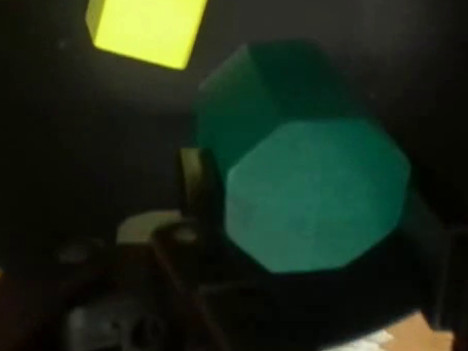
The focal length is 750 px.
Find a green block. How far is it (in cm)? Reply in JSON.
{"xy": [314, 170], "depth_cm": 14.4}
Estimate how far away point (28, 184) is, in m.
0.23
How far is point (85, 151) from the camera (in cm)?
24.3
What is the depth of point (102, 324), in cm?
11.6
